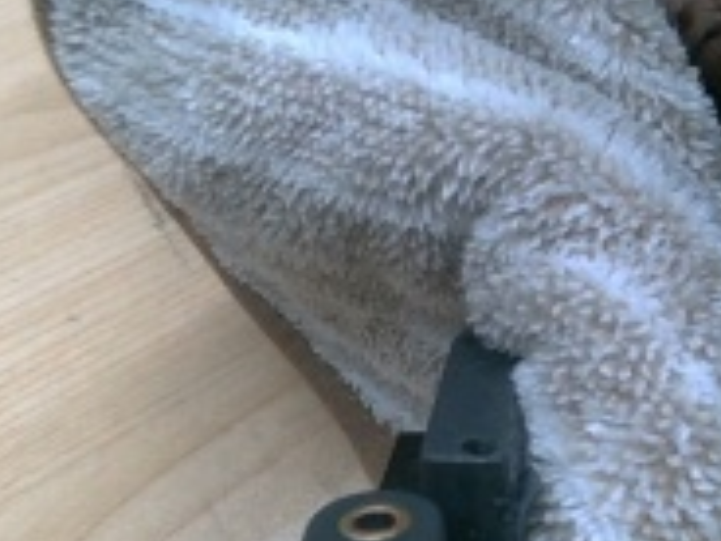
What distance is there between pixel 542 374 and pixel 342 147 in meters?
0.03

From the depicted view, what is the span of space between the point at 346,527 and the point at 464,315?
37 mm

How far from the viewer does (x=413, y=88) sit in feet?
0.32

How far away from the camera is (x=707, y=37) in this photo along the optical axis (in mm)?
93

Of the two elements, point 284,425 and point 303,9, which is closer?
point 303,9

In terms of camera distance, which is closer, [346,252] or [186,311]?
[346,252]

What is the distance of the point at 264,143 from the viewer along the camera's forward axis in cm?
10.3

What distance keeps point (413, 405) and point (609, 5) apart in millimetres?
62

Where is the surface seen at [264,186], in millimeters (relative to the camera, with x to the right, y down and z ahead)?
(-11, -10, 105)

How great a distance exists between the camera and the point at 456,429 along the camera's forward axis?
0.259ft

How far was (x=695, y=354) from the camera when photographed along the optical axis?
8.1cm

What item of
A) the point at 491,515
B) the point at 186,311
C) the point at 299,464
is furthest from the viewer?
the point at 186,311

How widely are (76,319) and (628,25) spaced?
0.426 ft

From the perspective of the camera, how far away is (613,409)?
3.15 inches

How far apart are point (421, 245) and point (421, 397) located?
0.03 m

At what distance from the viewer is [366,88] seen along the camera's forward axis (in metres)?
0.10

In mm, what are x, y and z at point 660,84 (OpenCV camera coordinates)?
(34, -21, 93)

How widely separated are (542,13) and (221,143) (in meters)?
0.04

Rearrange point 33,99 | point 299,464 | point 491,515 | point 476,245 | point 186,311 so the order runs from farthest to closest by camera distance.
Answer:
point 33,99
point 186,311
point 299,464
point 476,245
point 491,515

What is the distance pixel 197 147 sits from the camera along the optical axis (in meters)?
0.11

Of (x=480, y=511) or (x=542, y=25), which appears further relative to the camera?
(x=542, y=25)

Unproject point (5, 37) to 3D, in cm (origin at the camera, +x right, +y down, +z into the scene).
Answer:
(-8.7, -5.8, 24.3)

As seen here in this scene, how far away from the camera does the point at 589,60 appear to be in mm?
95
